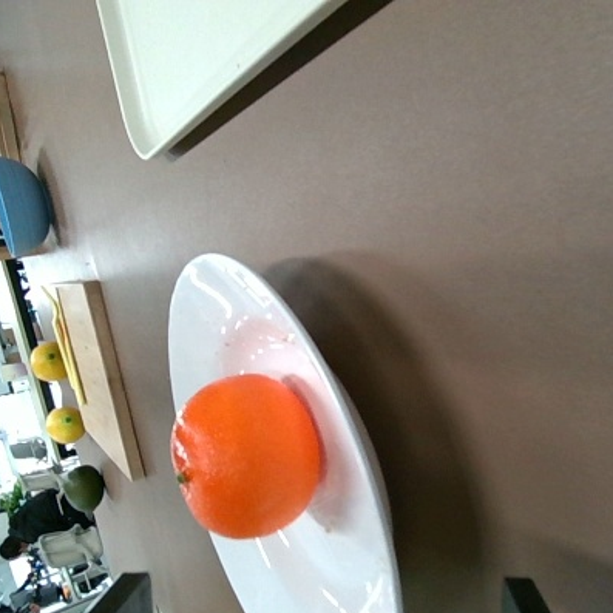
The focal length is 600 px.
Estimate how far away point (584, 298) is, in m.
0.146
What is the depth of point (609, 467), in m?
0.153
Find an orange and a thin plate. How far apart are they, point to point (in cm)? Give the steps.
Orange: at (246, 440), depth ≈ 25.0 cm
Thin plate: at (184, 54), depth ≈ 30.8 cm
Gap in the image plane ≈ 19.9 cm
Depth gap = 30.8 - 25.0 = 5.8 cm
Straight-line distance = √(gap in the image plane² + depth gap²) = √(19.9² + 5.8²) = 20.7 cm
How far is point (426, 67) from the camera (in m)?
0.170
